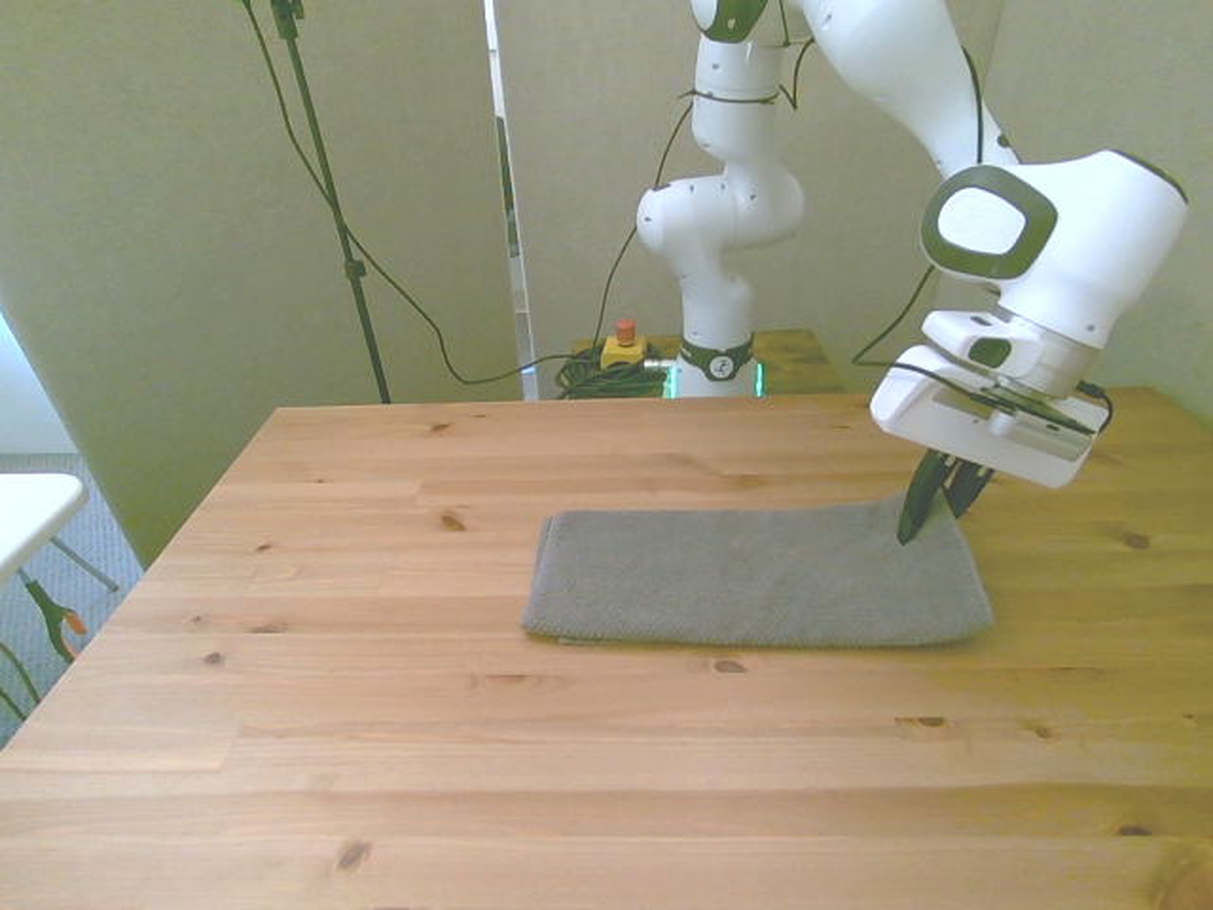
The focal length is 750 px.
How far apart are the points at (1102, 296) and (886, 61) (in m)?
0.290
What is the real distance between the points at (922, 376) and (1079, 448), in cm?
17.5
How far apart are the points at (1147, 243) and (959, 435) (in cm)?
18.9
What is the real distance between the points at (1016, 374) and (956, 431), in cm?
6.7
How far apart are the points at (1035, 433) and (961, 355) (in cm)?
11.9
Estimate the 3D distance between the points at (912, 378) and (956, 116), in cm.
29.6
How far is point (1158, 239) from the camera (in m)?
0.542
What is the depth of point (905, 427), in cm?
62.7
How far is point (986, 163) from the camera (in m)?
0.607
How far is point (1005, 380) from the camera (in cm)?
61.3
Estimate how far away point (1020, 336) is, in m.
0.583
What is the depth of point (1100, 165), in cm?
55.5
